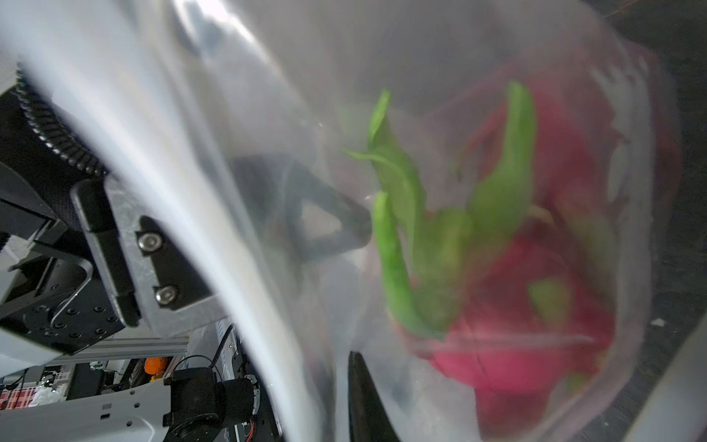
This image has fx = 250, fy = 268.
| nearest to cam (the surface at [127, 407]|the surface at [159, 322]) | the surface at [159, 322] |
| nearest to cam (the surface at [87, 410]|the surface at [236, 357]) | the surface at [87, 410] |
| the surface at [134, 314] depth value | 99 mm |
